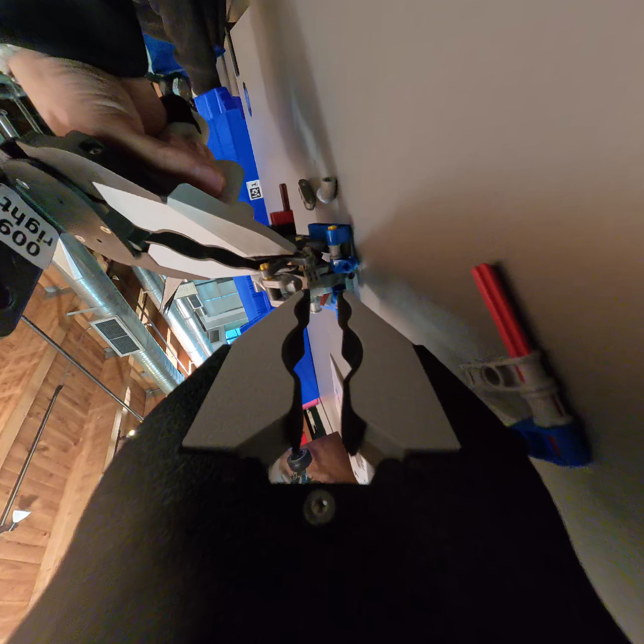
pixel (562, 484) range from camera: 6.8 centimetres
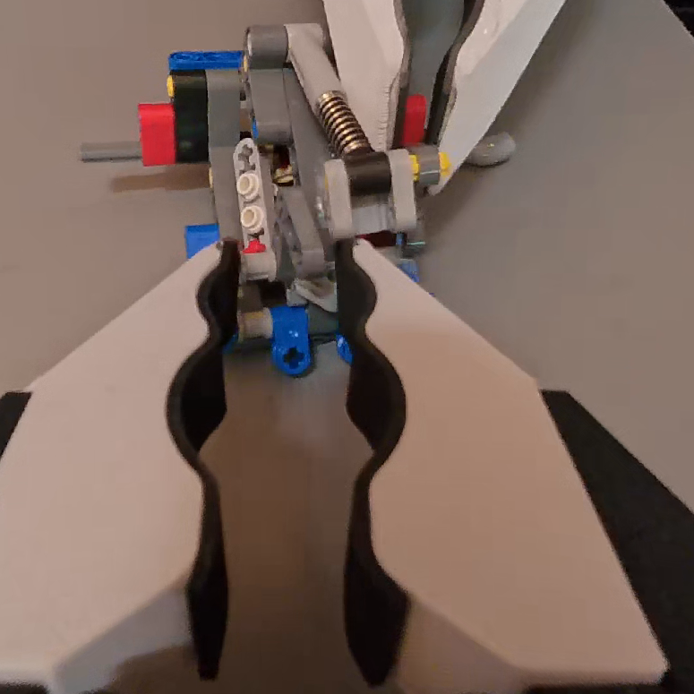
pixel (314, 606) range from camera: 15.3 centimetres
